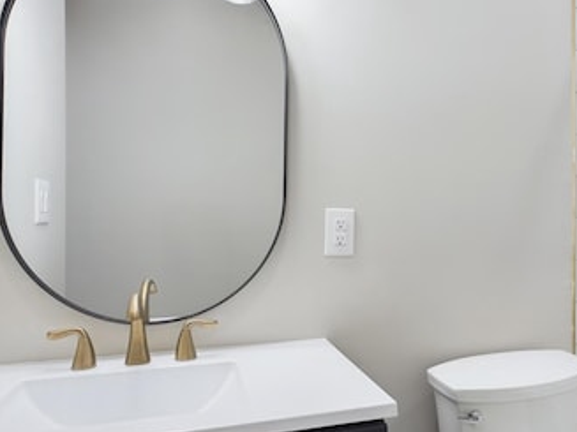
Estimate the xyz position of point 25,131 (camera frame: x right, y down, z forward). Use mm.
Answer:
(-550, -179, 1248)

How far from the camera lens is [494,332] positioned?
1456 mm

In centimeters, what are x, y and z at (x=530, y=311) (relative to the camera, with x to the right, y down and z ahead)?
(70, 28, 147)

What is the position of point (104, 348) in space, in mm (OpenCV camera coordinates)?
(-401, 298, 1273)

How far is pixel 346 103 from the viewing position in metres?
1.37

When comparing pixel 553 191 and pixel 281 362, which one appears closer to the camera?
pixel 281 362

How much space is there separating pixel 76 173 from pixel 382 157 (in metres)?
0.72

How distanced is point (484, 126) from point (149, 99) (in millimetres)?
871

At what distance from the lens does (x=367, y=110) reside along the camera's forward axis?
138cm

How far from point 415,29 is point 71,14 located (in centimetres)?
82

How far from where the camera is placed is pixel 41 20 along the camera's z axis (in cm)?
125

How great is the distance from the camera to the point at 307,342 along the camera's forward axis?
1325 mm

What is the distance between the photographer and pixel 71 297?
1250 millimetres

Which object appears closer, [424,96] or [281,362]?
[281,362]

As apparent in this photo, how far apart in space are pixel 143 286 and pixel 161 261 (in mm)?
67

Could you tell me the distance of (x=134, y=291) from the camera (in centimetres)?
126

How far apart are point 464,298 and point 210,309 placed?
68cm

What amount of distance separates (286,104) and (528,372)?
90 centimetres

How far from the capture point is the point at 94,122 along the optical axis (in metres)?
1.27

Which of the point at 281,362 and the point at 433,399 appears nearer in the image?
the point at 281,362

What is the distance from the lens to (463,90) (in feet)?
4.71
